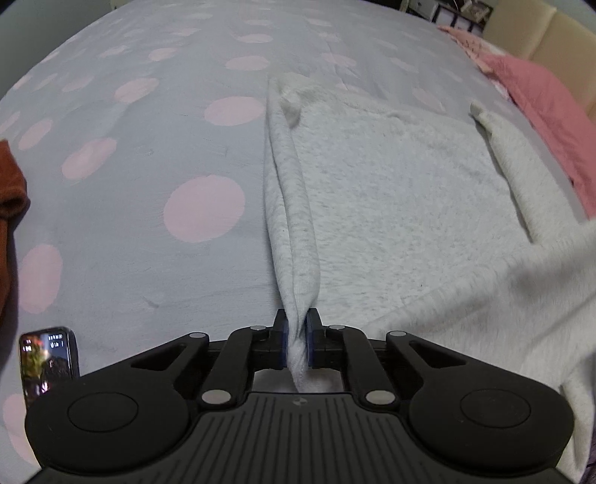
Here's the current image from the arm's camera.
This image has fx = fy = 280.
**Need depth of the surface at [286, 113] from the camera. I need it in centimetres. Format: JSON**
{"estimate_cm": 29.3}

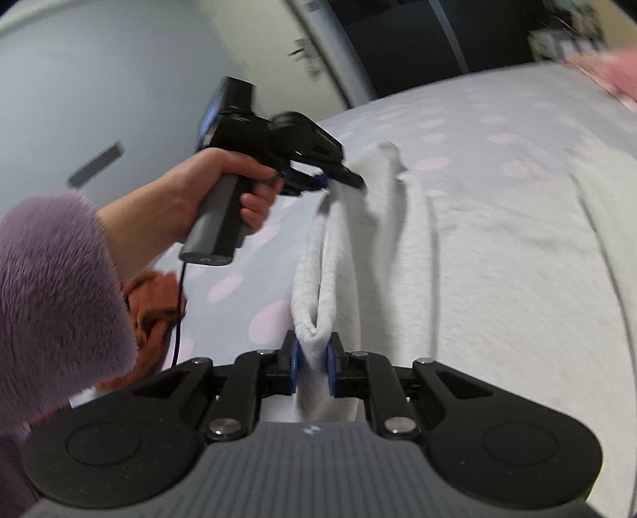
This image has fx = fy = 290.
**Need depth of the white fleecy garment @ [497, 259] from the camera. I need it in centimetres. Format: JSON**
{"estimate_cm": 27.1}

